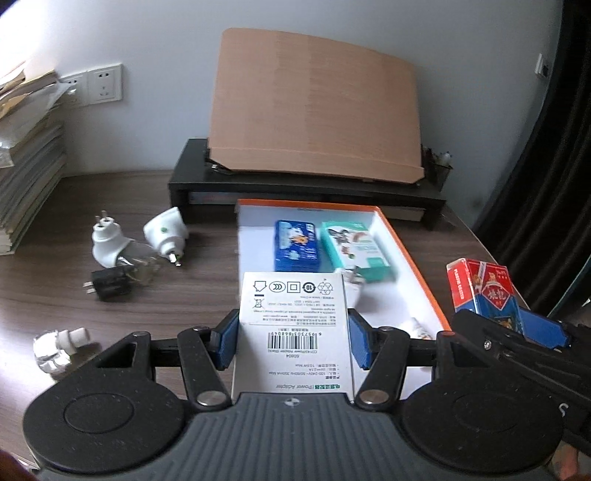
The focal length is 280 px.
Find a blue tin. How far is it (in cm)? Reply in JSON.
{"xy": [296, 246], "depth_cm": 36.0}
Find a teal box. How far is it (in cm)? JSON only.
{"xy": [357, 250], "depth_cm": 37.6}
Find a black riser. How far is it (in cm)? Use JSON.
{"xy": [296, 185], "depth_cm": 40.2}
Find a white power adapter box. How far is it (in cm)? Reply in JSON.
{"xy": [294, 318], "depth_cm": 13.7}
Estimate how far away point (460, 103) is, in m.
0.546
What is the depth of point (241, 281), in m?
0.347
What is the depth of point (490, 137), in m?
0.621
